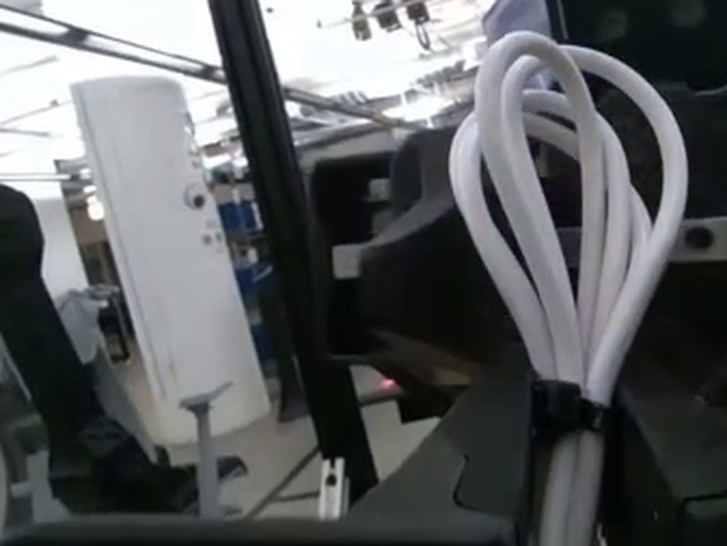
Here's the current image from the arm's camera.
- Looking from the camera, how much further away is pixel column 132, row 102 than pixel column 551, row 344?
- 13.5 ft
